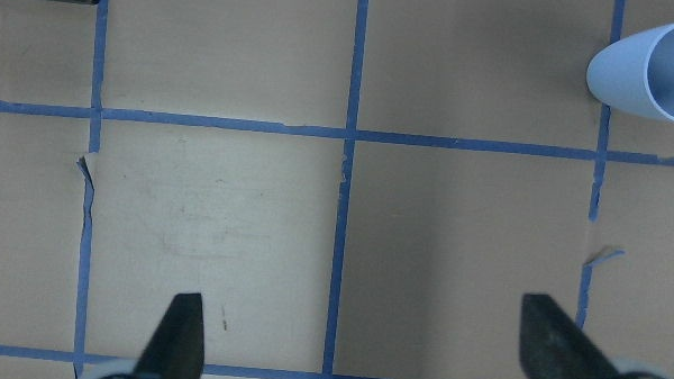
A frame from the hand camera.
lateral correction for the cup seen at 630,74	Right.
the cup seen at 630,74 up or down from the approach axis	Up.
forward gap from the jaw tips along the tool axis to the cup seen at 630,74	26 cm.
